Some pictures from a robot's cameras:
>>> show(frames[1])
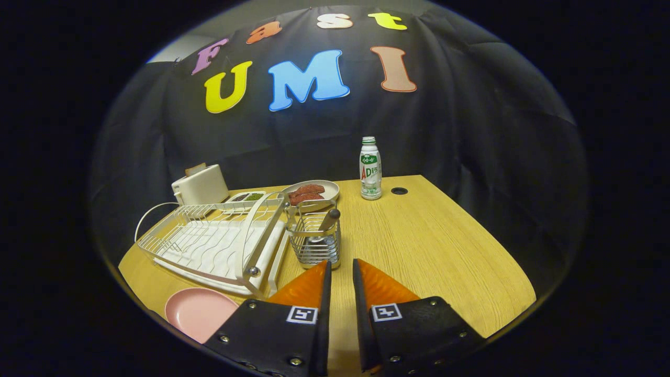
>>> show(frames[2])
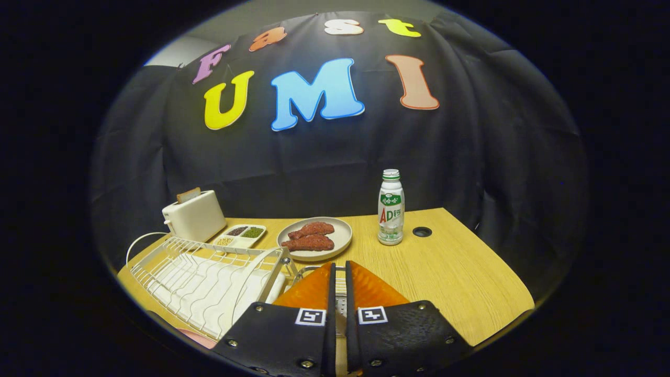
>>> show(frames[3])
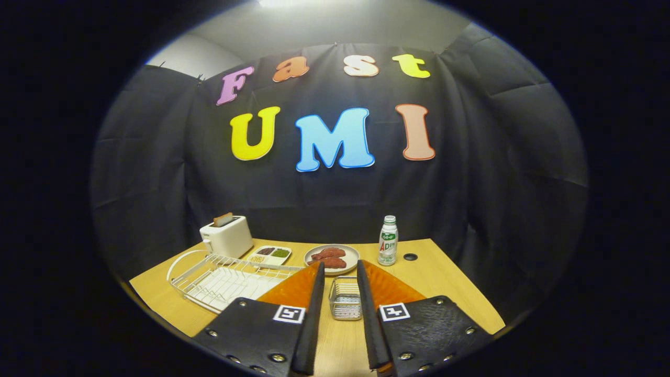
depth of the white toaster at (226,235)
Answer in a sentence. From the lens, the white toaster at (226,235) is about 0.497 meters away.
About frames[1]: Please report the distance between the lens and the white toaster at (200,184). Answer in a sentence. The camera is separated from the white toaster at (200,184) by 0.438 meters.
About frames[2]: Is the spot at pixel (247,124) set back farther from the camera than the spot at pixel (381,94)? Yes.
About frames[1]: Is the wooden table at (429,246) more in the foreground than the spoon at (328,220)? No.
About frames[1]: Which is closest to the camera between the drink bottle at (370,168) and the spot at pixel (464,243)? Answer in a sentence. Checking the drink bottle at (370,168) against the spot at pixel (464,243), the one with less depth is the spot at pixel (464,243).
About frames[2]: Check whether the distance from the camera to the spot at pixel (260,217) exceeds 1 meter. No.
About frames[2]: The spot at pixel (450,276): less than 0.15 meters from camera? No.
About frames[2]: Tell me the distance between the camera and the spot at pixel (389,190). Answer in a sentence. The estimated depth of the spot at pixel (389,190) from the camera is 0.329 meters.
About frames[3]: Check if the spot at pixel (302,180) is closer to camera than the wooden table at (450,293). No.
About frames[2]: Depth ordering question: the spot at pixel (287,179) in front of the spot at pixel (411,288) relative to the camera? No.
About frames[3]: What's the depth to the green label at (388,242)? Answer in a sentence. From where the picture was taken, the green label at (388,242) is about 0.481 meters away.
